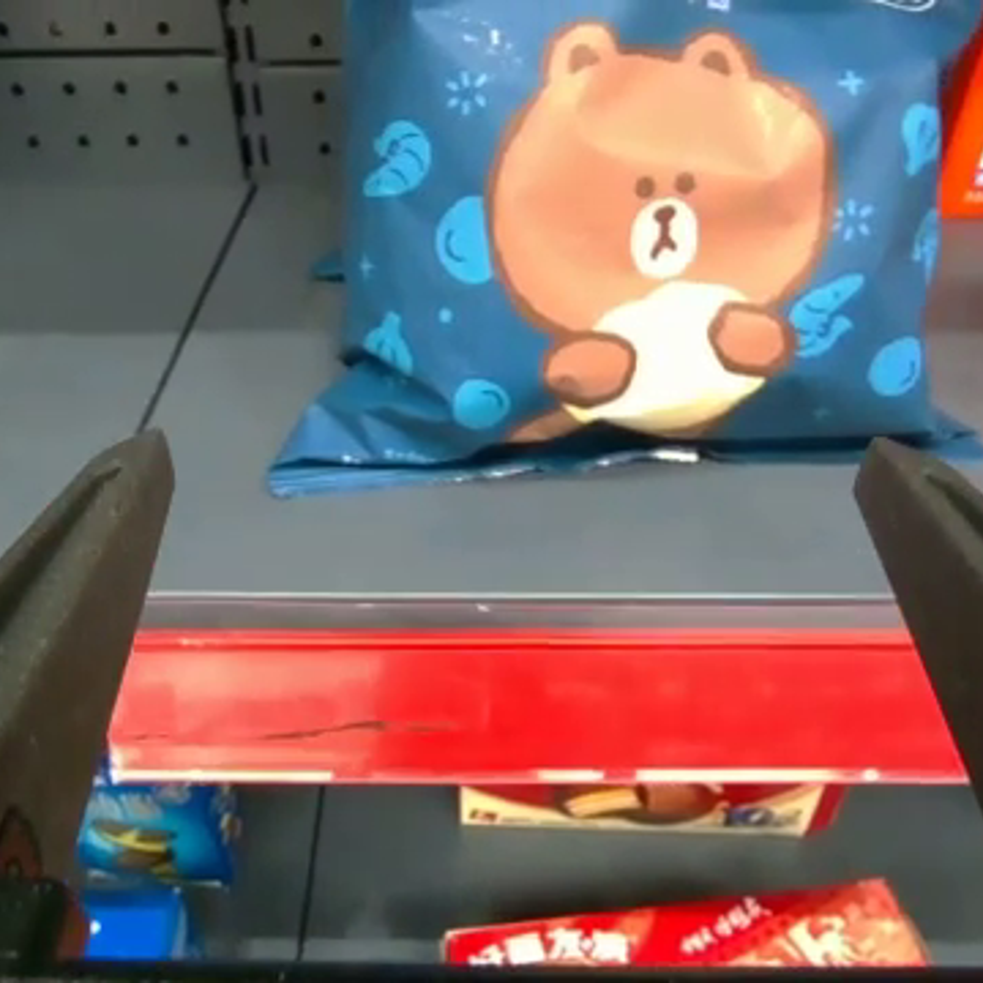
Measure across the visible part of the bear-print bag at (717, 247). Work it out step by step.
True size: about 16.4 cm
Edge pixels: (345, 247), (937, 247)
Apparent size = 937 - 345 = 592 px
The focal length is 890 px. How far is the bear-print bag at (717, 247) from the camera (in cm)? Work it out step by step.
Depth = focal length * true size / apparent size = 890 * 16.4 / 592 = 24.7 cm
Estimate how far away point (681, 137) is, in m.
0.22
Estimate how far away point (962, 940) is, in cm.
59.2
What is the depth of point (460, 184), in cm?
22.3
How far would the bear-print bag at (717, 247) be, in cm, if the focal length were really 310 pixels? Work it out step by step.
Depth = focal length * true size / apparent size = 310 * 16.4 / 592 = 8.6 cm
